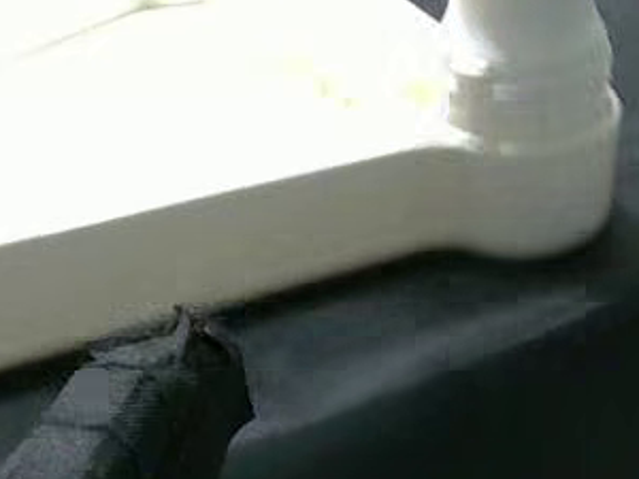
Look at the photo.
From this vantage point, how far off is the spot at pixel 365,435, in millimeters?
179 mm.

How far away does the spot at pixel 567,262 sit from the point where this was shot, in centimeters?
22 cm.

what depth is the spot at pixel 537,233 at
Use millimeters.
218 mm.

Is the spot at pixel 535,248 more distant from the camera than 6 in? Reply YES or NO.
YES.

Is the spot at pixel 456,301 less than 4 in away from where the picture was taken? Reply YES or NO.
NO.

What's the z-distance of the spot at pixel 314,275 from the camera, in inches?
9 in.

